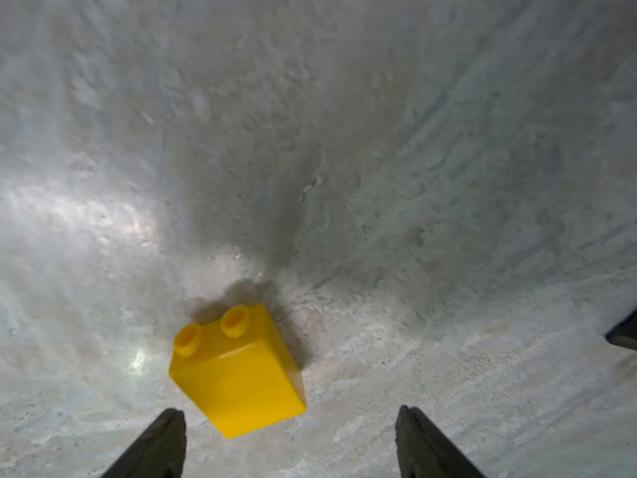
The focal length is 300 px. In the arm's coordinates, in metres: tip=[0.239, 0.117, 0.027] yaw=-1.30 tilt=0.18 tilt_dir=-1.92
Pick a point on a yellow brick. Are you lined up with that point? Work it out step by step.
Yellow brick: at (235, 371)
Spot straight below the gripper: (285, 407)
Error right in the image ≈ -0.015 m
Error up in the image ≈ 0.020 m
Image right, in the arm's axes = (cos(yaw), sin(yaw)) = (cos(-1.30), sin(-1.30)) = (0.267, -0.964)
Image up, in the arm's axes = (-sin(yaw), cos(yaw)) = (0.964, 0.267)
Move = error right × image right + error up × image up = -0.015 × (0.267, -0.964) + 0.020 × (0.964, 0.267) = (0.015, 0.020) m
Target = tip + move = (0.239, 0.117) + (0.015, 0.020) = (0.254, 0.137) m
Distance to move = √(0.015² + 0.020²) = 0.025 m
Lined up (within 0.02 m)? 0.025 ≥ 0.02, so no
